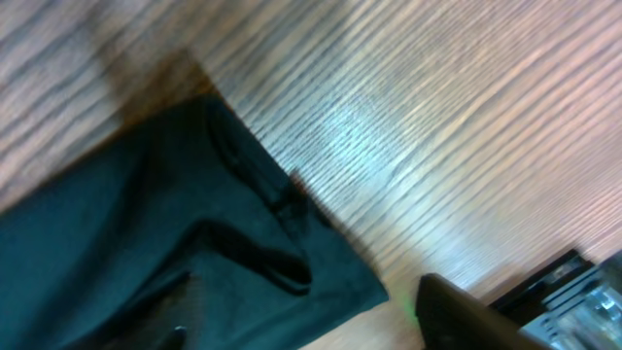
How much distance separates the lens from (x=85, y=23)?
10.1 centimetres

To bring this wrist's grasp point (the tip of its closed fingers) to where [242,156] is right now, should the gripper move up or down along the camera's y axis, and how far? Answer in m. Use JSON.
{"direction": "up", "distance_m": 0.043}

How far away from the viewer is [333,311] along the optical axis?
21.5 centimetres

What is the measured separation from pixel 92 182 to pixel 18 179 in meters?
0.03

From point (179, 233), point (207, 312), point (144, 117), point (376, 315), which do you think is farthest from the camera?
point (376, 315)

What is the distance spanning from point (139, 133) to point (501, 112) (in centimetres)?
17.4

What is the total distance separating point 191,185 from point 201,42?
0.06 m

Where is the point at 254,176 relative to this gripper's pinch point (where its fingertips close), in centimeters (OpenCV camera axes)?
(-2.5, -3.4, 5.0)

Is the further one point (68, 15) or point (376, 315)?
point (376, 315)

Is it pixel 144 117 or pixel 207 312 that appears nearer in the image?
pixel 144 117

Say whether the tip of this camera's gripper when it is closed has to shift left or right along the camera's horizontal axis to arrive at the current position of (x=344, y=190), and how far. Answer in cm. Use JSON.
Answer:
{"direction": "right", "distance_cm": 1.9}

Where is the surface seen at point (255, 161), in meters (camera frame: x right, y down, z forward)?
(-0.024, -0.005, 0.141)

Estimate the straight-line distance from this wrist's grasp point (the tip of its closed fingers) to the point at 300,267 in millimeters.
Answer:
90

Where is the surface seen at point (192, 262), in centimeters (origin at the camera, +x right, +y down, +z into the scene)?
(-5.8, 4.4, 15.8)

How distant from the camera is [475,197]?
196 mm

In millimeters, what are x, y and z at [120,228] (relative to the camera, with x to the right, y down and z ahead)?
(-83, 24, 138)

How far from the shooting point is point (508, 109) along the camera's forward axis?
166mm

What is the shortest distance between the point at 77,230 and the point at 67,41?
7.7 centimetres

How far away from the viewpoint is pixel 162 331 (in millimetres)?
77

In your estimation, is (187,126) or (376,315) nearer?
(187,126)

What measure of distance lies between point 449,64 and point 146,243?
16.2cm

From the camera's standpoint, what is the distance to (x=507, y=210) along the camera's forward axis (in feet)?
0.70

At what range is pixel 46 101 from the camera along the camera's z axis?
0.11 metres

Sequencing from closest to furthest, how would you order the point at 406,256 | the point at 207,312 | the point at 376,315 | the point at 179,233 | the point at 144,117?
the point at 144,117 → the point at 179,233 → the point at 207,312 → the point at 406,256 → the point at 376,315

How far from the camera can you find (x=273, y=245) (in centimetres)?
16.9

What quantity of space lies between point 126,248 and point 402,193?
0.14m

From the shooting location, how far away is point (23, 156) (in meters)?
0.12
